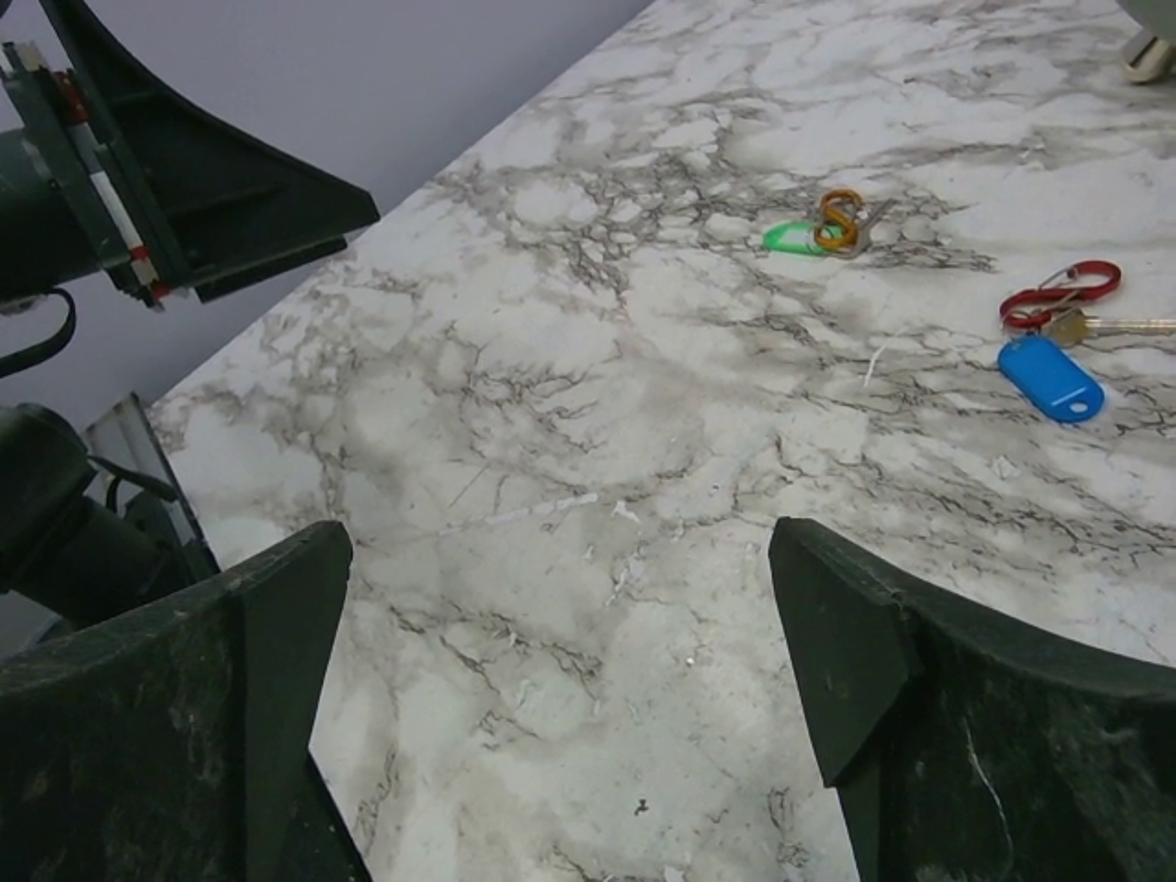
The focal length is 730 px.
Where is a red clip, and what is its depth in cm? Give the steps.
Position in the image: (1051, 294)
Edges: (1004, 323), (1116, 267)
Size in pixels = sqrt((1116 - 1004)^2 + (323 - 267)^2) = 125 px
Physical size: about 5.4 cm
Depth = focal length * physical size / size in pixels = 730 * 5.4 / 125 = 31.5 cm
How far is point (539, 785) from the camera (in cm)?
26.9
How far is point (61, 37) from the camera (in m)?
0.229
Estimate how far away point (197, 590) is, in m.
0.104
